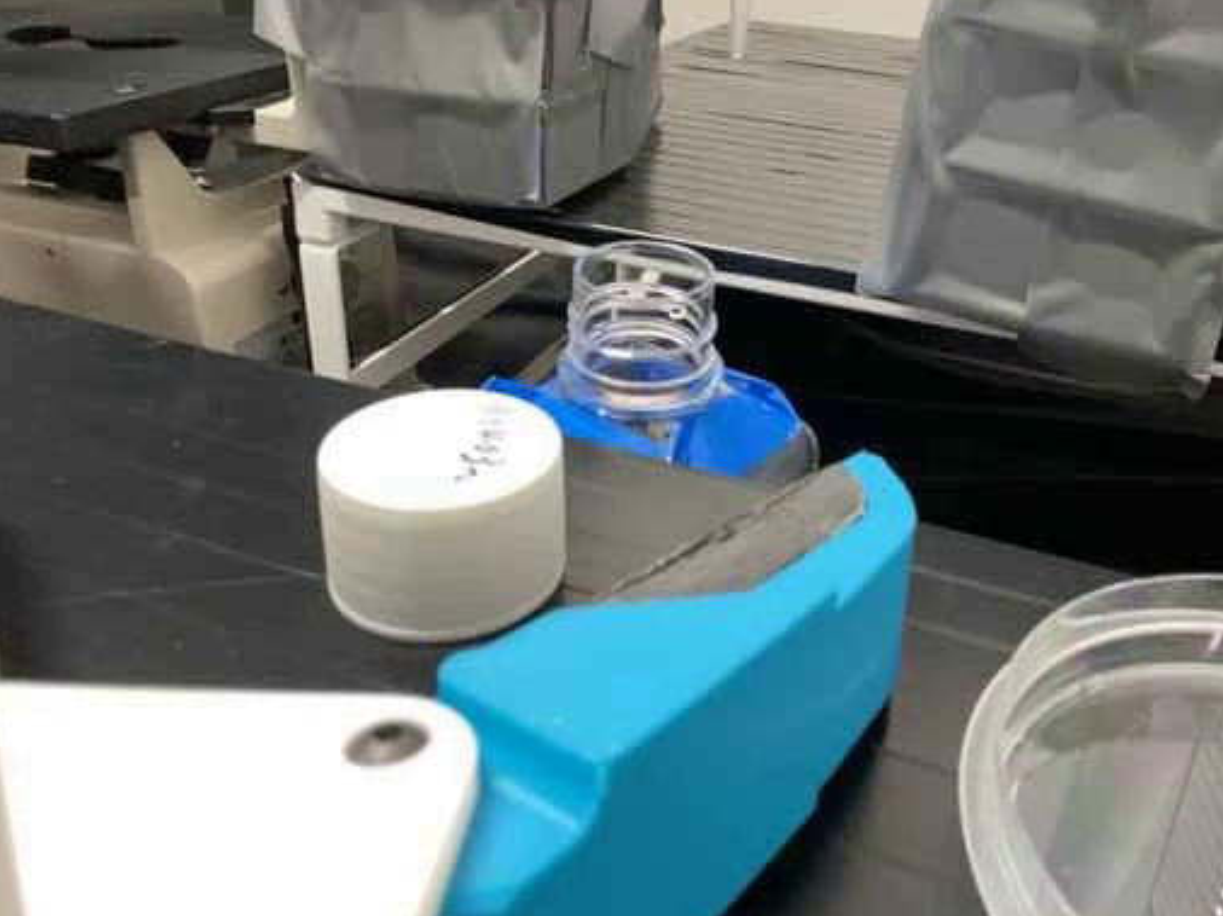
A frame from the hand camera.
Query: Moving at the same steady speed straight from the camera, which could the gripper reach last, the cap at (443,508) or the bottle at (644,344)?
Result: the bottle
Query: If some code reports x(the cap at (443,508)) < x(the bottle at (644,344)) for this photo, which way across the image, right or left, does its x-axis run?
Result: right
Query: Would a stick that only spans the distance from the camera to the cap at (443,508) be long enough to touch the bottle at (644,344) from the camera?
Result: no
